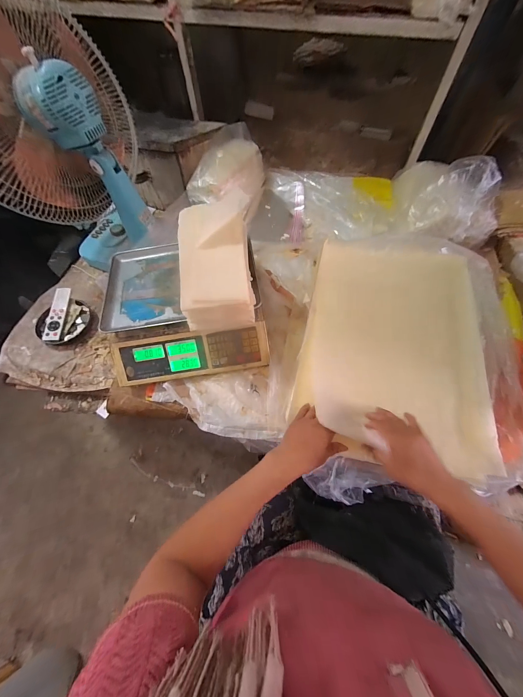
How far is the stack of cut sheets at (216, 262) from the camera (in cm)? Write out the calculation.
Edges: (209, 203), (218, 332)
Physical span across the view ≈ 25.0 cm
Span in pixels = sqrt((218 - 209)^2 + (332 - 203)^2) = 129 px
Focal length ≈ 250 px
Depth = focal length * physical span / span in pixels = 250 * 25.0 / 129 = 48.4 cm
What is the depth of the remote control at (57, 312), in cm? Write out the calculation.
Edges: (63, 287), (49, 343)
Physical span across the view ≈ 14.6 cm
Span in pixels = sqrt((63 - 49)^2 + (343 - 287)^2) = 58 px
Depth = focal length * physical span / span in pixels = 250 * 14.6 / 58 = 62.9 cm
